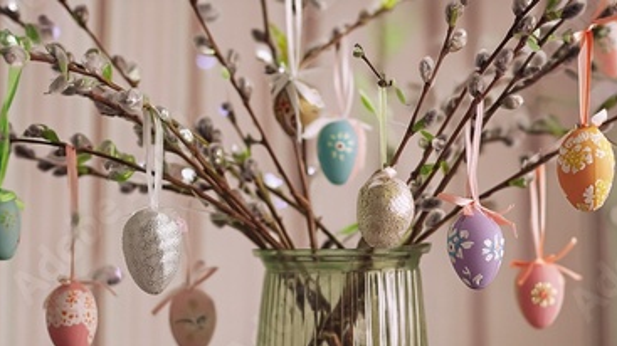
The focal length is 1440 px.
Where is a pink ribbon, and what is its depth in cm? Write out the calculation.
Position in the image: (74, 222)
Opposite edges: (69, 145), (79, 283)
Span in pixels = √((79 − 69)² + (283 − 145)²) = 138 px
True span ≈ 9.4 cm
Depth = focal length × true span / span in pixels = 1440 × 9.4 / 138 = 98.1 cm
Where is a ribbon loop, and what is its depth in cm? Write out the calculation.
Position in the image: (473, 177)
Opposite edges: (478, 103), (488, 217)
Span in pixels = √((488 − 478)² + (217 − 103)²) = 114 px
True span ≈ 7.6 cm
Depth = focal length × true span / span in pixels = 1440 × 7.6 / 114 = 96.0 cm
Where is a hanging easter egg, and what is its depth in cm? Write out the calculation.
Position in the image: (585, 168)
Opposite edges: (585, 126), (587, 210)
Span in pixels = √((587 − 585)² + (210 − 126)²) = 84 px
True span ≈ 5.5 cm
Depth = focal length × true span / span in pixels = 1440 × 5.5 / 84 = 94.3 cm
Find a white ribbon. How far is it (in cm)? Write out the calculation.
Position in the image: (153, 155)
Opposite edges: (150, 108), (155, 209)
Span in pixels = √((155 − 150)² + (209 − 108)²) = 101 px
True span ≈ 6.6 cm
Depth = focal length × true span / span in pixels = 1440 × 6.6 / 101 = 94.1 cm
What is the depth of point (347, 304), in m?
1.022
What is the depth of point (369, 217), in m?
0.927
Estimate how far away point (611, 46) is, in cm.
110.1
